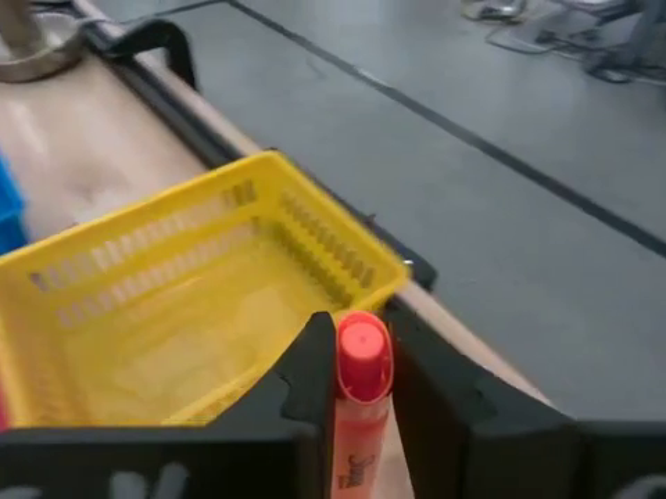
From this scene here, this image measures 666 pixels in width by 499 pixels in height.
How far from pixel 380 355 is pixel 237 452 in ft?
0.205

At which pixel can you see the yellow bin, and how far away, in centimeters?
(178, 305), 24.0 centimeters

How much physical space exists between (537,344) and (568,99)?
1463 millimetres

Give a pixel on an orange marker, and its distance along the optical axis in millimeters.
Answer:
(361, 363), 92 millimeters

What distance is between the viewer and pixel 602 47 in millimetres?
2479

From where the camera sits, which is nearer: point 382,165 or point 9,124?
point 9,124

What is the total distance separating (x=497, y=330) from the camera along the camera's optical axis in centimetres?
126.0

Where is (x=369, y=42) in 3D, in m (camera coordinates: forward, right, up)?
(2.525, 0.203, 1.162)

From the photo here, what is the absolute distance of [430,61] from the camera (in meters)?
2.386

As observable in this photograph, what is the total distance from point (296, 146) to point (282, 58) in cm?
79.4

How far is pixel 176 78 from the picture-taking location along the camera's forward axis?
0.406 metres

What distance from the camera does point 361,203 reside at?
160.2cm

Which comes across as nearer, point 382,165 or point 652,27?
point 382,165

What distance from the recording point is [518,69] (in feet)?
7.729

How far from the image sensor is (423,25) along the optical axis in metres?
2.715

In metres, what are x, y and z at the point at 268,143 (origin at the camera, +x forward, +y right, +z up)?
(1.829, -0.265, 0.433)

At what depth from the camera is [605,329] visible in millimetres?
1277

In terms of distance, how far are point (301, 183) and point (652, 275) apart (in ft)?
5.134

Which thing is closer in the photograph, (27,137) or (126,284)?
(126,284)
